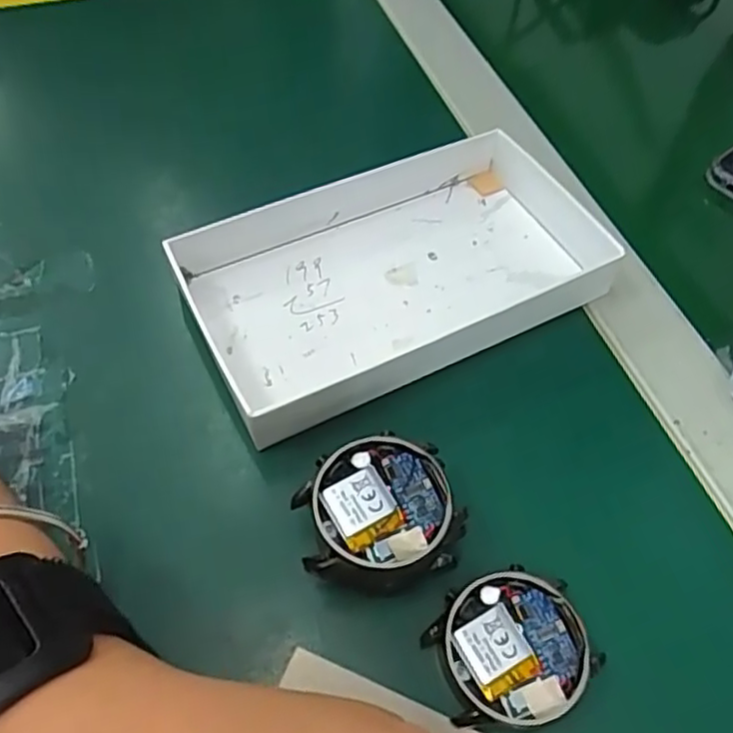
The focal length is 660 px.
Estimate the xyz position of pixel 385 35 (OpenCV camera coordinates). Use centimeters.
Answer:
(1.7, -29.4, 57.8)

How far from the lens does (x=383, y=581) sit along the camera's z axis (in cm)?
22.6

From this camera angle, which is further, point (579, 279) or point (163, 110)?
point (163, 110)

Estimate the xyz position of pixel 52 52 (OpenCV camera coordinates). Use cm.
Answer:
(-25.6, -25.6, 53.3)

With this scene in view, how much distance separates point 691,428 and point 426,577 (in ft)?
0.409

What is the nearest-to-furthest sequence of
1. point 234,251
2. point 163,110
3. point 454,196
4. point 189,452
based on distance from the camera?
point 189,452 → point 234,251 → point 454,196 → point 163,110

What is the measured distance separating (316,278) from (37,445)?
0.134 metres

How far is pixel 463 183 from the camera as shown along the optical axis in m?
0.340

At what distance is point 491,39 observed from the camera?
2.227 feet

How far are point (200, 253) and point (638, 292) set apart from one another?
0.198 m

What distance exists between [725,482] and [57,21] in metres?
0.532

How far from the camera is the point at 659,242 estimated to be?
0.932 metres

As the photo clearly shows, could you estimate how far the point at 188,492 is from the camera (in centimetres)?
24.4

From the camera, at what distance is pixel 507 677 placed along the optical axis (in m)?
0.205

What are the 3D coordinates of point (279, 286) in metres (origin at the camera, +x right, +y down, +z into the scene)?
(-0.040, -0.036, 0.298)

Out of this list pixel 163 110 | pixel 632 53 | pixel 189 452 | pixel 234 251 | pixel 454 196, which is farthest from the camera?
pixel 632 53

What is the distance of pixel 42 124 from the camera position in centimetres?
64.3

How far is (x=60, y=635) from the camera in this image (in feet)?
0.475

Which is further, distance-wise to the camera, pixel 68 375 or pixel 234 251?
pixel 234 251

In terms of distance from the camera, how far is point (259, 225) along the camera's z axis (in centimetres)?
29.4

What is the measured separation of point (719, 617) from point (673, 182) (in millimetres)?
781

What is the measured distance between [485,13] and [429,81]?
0.330ft

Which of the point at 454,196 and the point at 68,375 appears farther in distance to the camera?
the point at 454,196
